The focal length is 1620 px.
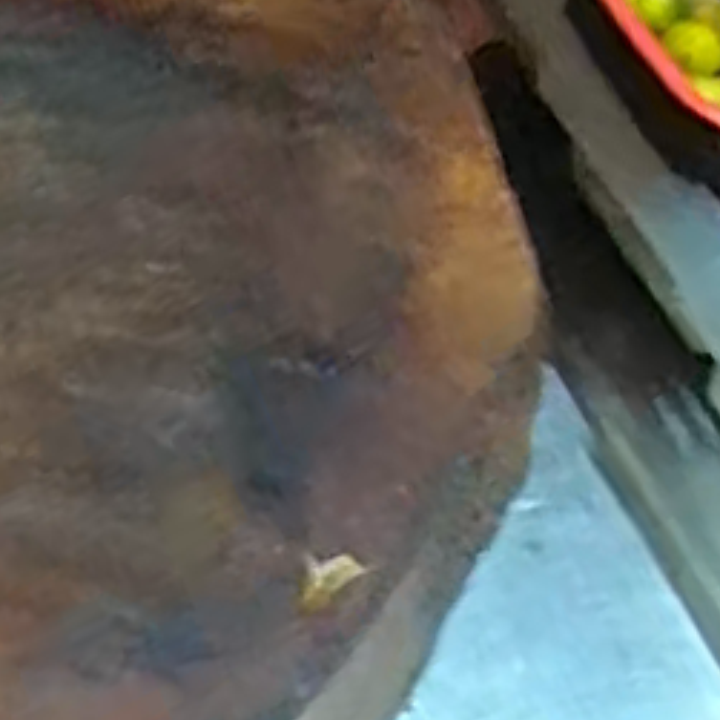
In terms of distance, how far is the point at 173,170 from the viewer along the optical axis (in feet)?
2.093

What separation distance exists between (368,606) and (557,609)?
130 millimetres

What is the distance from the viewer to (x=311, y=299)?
1.979 ft

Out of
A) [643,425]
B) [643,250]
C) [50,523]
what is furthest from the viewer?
[643,425]

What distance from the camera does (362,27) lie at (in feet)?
2.197

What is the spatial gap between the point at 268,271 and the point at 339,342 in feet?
0.140

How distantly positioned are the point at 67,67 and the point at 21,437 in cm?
18.4

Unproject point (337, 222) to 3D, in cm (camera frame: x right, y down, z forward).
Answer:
(-0.9, -5.3, 62.0)

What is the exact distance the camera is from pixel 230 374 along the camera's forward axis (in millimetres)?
590

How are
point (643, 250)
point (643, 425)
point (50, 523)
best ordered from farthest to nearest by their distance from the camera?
1. point (643, 425)
2. point (643, 250)
3. point (50, 523)

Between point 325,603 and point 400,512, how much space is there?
0.136 ft

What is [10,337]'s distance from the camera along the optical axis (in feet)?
1.954

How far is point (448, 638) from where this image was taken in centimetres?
62.5

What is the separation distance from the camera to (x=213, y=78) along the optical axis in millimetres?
666

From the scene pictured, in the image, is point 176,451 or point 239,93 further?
point 239,93

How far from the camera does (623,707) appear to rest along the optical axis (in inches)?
24.04

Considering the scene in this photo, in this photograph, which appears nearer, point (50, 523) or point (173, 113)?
point (50, 523)

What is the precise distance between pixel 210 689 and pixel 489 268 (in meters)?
0.192

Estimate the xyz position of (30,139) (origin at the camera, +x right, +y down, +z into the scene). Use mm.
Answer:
(-135, -90, 658)

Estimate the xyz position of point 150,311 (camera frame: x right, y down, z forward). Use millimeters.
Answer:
(-78, -18, 602)

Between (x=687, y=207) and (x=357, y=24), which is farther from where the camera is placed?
(x=357, y=24)

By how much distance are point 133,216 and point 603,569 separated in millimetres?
232

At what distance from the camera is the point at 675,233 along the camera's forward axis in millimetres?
599
